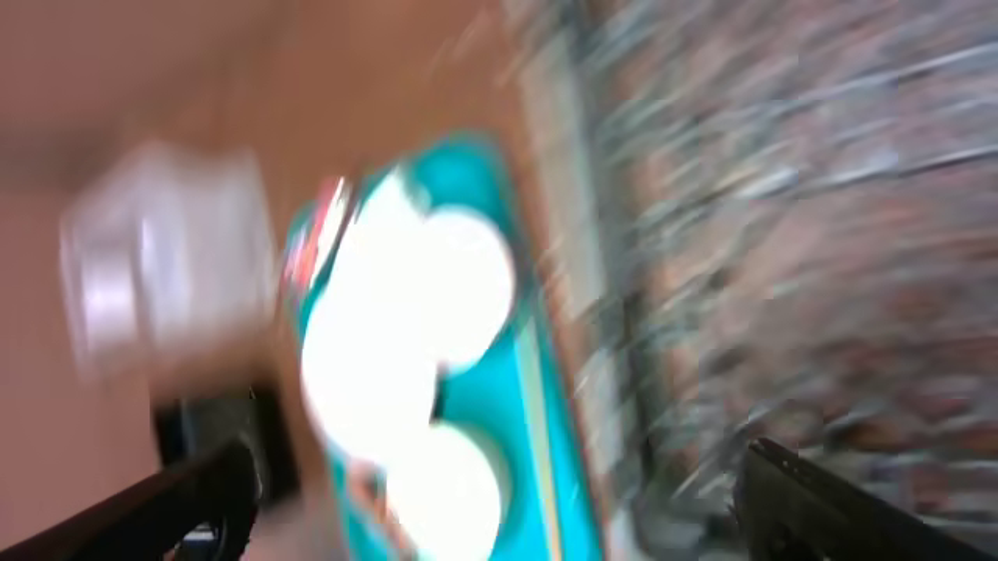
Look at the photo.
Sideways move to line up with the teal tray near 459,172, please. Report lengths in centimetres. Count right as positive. -3.5
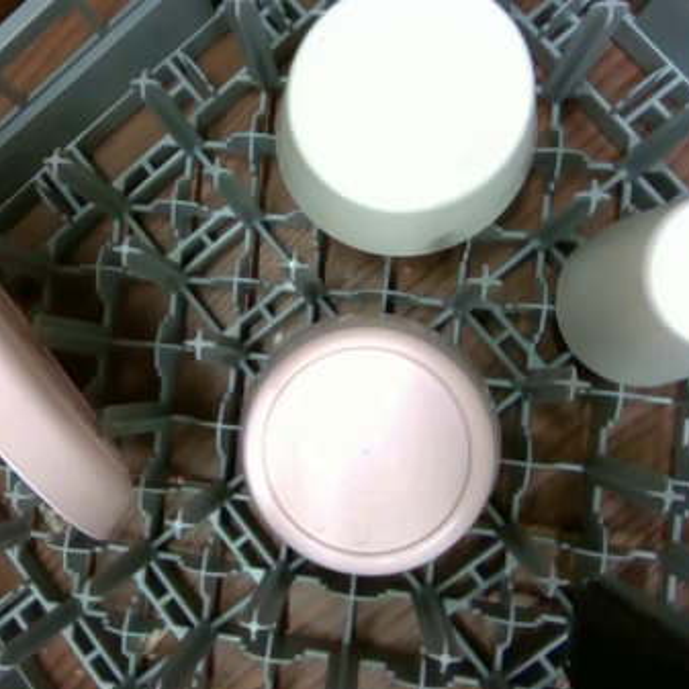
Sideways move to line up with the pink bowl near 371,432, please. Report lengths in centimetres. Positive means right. 4.5
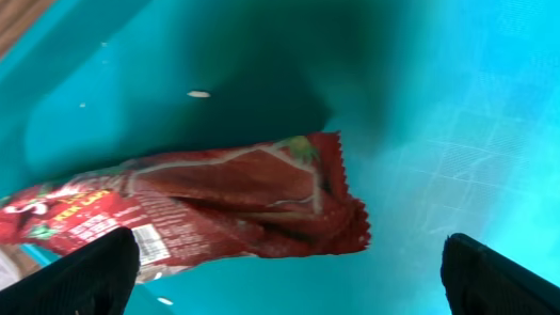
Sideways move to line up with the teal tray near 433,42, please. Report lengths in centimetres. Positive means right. 4.6
